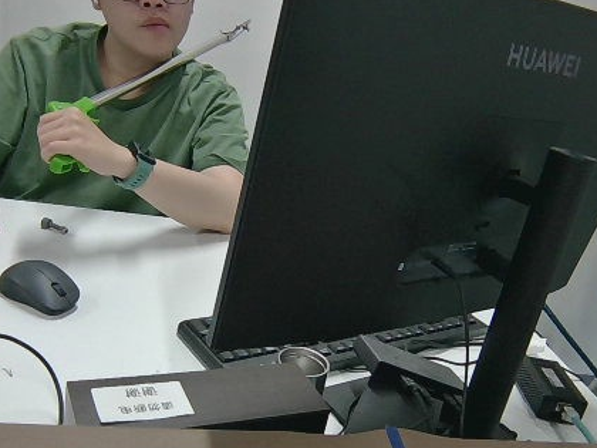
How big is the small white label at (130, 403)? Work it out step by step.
True size ≈ 7.8 cm
Endpoints: (95, 407), (186, 397)
Size in pixels = √((186 - 95)² + (407 - 397)²) = 92 px
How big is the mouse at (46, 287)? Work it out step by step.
True size ≈ 9.5 cm
Endpoints: (6, 270), (77, 301)
Size in pixels = √((77 - 6)² + (301 - 270)²) = 77 px
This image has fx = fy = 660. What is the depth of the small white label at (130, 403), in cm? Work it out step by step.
Distance from the camera = focal length · true size / size in pixels = 660 · 7.8 / 92 = 56.0 cm
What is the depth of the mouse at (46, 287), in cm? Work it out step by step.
Distance from the camera = focal length · true size / size in pixels = 660 · 9.5 / 77 = 81.4 cm
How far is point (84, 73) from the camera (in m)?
1.124
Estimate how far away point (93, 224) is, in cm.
104.9
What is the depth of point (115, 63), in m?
1.106
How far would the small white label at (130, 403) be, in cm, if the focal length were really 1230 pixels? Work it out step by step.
Distance from the camera = focal length · true size / size in pixels = 1230 · 7.8 / 92 = 104.3 cm
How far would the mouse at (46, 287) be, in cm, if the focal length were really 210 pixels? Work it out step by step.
Distance from the camera = focal length · true size / size in pixels = 210 · 9.5 / 77 = 25.9 cm
